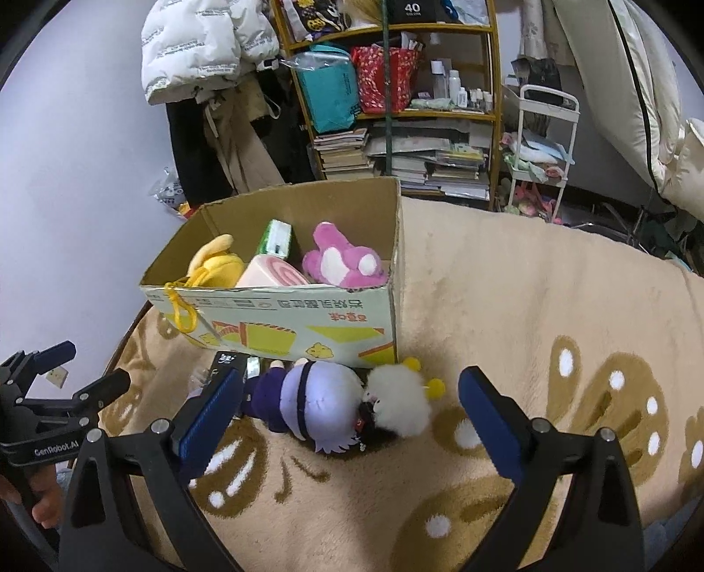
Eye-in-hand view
### The surface at (311, 205) — depth?
Depth: 282 millimetres.

### The surface at (234, 240) — depth?
Depth: 337 millimetres.

### The surface at (549, 111) — depth?
Depth: 461 millimetres.

### The surface at (305, 89) — depth?
Depth: 719 millimetres.

### The surface at (395, 245) — depth?
Depth: 176 millimetres.

### The surface at (329, 375) — depth?
Depth: 206 millimetres.

